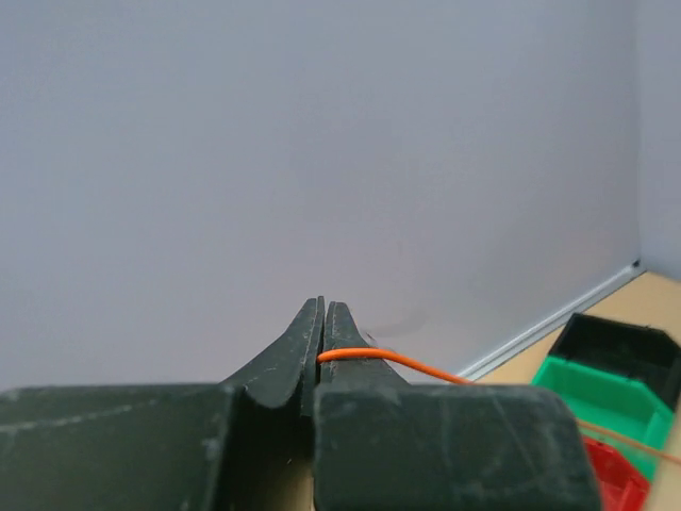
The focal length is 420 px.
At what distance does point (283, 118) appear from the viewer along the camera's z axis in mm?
536

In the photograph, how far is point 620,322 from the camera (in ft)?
2.352

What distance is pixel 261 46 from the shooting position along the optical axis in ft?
1.619

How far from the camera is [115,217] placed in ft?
1.633

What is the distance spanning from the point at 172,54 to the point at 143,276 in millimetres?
270

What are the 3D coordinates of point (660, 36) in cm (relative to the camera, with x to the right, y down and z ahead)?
(51.9, -36.8, 67.7)

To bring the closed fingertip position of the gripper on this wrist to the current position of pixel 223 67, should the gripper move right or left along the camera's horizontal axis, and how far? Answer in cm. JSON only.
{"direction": "left", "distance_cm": 13.4}

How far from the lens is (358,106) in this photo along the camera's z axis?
1.869ft

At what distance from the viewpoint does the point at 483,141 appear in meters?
0.667

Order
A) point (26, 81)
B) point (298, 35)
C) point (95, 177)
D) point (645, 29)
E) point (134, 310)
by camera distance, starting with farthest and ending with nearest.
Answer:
point (645, 29)
point (134, 310)
point (298, 35)
point (95, 177)
point (26, 81)

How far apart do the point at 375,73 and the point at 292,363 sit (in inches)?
21.67

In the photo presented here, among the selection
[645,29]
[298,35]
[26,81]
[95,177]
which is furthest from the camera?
[645,29]

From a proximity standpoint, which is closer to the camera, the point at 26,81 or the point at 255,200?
the point at 26,81

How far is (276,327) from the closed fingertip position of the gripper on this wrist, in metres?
0.520

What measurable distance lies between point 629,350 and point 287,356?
817 mm

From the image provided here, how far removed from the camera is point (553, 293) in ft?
2.875

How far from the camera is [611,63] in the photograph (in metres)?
0.702

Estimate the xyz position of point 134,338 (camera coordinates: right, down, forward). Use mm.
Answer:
(-288, 105, 570)

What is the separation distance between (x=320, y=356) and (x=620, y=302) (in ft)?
3.040

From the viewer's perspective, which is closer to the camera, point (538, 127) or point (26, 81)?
point (26, 81)

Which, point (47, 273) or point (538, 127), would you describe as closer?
point (47, 273)

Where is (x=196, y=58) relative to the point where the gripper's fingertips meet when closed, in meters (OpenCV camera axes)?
(-0.162, -0.248, 0.321)

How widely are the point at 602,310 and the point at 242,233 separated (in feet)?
2.363

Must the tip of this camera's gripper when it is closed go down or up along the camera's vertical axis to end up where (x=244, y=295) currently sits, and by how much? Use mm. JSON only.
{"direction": "down", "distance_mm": 33}

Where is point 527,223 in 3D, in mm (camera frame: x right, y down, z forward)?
(341, -71, 770)

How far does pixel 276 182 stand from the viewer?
0.564 metres

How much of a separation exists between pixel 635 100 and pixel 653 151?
4.11 inches
